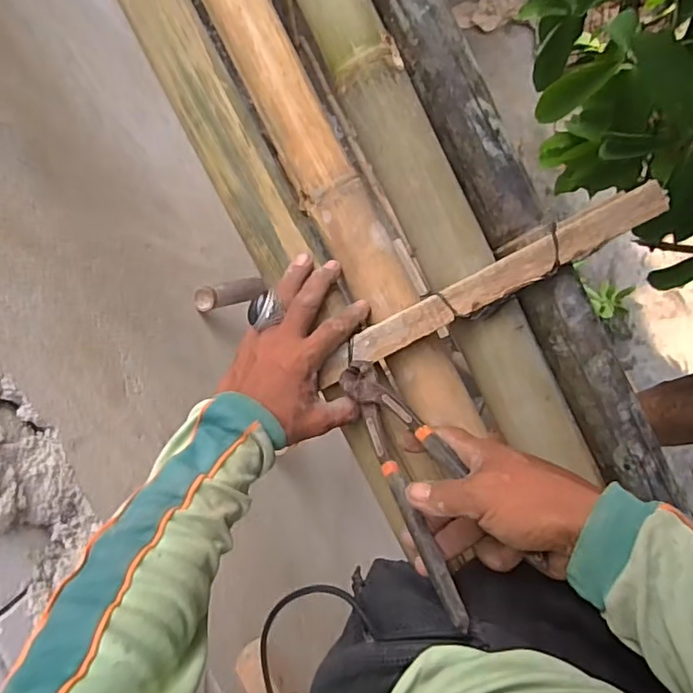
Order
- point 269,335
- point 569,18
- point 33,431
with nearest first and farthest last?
point 269,335 → point 33,431 → point 569,18

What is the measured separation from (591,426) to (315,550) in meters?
0.857

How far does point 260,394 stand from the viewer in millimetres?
480

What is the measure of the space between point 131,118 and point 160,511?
1.200m

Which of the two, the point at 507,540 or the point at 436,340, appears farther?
the point at 436,340

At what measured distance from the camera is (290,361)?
0.477 m

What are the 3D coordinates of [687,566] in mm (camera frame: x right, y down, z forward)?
(184, 119, 307)

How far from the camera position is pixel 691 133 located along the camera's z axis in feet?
2.402

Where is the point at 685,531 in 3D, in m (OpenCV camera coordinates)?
(0.190, 0.104, 0.318)

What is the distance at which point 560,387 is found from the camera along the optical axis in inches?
21.28

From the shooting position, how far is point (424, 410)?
0.534 metres

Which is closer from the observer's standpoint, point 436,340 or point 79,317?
point 436,340

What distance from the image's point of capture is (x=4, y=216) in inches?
26.25

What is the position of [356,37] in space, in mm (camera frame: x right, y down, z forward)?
(9, -276, 507)

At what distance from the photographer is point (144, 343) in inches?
34.24

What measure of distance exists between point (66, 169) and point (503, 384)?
746mm

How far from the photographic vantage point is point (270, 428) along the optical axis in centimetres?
46.9

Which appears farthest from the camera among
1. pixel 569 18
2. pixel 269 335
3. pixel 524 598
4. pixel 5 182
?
pixel 569 18

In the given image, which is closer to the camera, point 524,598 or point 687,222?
point 524,598

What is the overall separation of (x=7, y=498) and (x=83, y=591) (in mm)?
211

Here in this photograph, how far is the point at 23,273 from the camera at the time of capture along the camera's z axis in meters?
0.654

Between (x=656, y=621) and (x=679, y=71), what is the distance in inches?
27.49

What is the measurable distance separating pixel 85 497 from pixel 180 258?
794mm
